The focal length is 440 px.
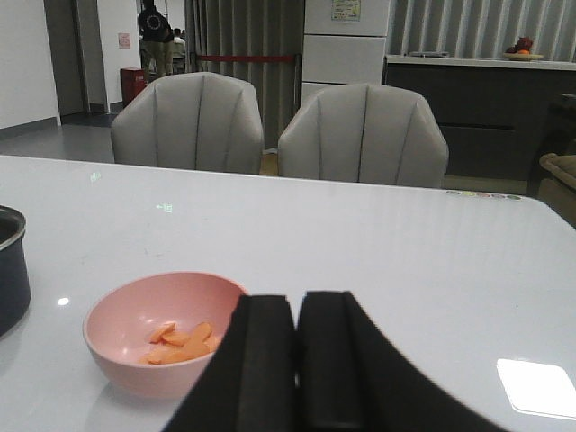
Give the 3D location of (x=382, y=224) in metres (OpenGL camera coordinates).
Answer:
(0.158, -0.031, -0.715)

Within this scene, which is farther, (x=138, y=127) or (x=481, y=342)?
(x=138, y=127)

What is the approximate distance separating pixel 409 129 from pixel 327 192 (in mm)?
529

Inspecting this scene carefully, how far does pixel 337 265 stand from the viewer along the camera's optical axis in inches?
22.76

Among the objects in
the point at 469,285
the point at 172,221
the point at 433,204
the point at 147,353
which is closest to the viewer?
the point at 147,353

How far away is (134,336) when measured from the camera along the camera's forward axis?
0.398 metres

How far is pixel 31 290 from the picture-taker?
496 mm

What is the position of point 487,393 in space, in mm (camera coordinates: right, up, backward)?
(169, -158, -374)

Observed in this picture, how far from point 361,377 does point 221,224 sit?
0.618 metres

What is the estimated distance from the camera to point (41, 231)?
2.110ft

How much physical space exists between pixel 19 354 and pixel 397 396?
0.425 metres

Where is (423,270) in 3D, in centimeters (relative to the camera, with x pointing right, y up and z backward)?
(17.9, -8.4, -57.6)

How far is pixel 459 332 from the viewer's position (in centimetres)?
45.3

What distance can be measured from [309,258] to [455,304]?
18.9 centimetres

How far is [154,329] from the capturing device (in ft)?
1.348

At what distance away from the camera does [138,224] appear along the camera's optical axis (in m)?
0.680

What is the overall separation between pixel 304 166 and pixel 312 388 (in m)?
1.230

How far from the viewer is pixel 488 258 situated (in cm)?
61.3

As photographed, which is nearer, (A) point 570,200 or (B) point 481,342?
(B) point 481,342

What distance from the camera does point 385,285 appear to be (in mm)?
535

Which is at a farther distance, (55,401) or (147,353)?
(147,353)

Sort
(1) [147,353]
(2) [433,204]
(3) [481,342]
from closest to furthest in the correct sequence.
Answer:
(1) [147,353], (3) [481,342], (2) [433,204]

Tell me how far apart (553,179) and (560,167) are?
4.6 centimetres
